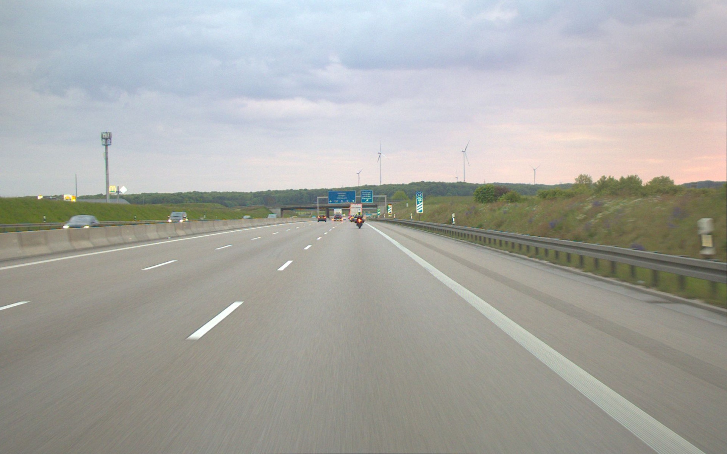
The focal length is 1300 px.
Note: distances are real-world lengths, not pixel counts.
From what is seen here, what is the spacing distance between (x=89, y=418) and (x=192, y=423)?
83 cm

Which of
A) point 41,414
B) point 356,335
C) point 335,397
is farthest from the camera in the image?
point 356,335

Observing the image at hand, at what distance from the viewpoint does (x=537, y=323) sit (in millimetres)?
17467

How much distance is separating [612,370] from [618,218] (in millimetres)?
33971

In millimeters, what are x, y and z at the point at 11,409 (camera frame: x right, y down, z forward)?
(-2653, 1409, 9847)

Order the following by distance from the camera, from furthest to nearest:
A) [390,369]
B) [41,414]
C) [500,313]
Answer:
1. [500,313]
2. [390,369]
3. [41,414]

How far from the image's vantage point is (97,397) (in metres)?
10.4

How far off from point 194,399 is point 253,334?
5.18 meters

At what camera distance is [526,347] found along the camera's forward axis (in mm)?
14368

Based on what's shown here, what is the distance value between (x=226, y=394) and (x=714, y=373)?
4.70 m

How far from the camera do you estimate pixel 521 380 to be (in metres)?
11.6

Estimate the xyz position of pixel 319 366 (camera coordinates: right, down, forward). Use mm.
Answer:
(-410, 1411, 12770)

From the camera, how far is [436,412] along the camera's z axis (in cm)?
982

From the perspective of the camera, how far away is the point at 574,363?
12840mm

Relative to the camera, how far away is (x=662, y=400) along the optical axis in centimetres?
1044

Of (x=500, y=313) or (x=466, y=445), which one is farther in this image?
(x=500, y=313)

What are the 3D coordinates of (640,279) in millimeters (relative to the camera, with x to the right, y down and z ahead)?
(5680, 1142, 26419)

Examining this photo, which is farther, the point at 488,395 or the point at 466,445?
the point at 488,395

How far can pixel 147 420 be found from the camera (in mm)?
9333

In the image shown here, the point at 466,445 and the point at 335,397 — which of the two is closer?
the point at 466,445

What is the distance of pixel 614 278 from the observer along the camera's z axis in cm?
2787

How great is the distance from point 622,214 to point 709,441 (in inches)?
1488

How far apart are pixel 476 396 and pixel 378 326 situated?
6368 millimetres
